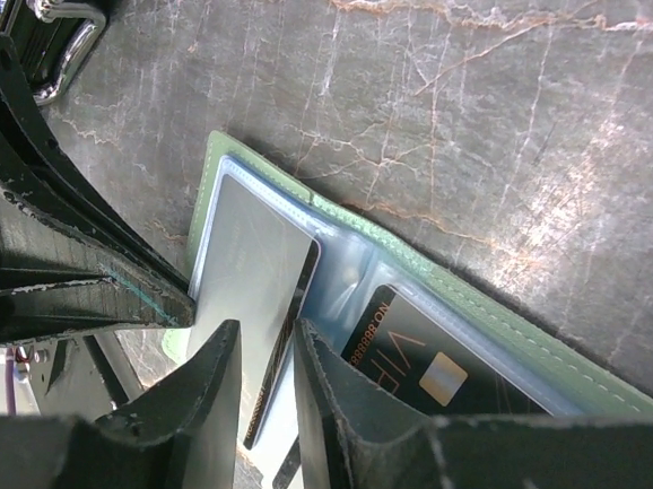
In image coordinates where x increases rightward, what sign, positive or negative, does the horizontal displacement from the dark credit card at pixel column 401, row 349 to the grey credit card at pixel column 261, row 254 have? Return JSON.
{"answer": "negative"}
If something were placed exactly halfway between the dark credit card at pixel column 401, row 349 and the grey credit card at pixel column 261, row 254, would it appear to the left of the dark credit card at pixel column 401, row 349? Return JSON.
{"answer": "yes"}
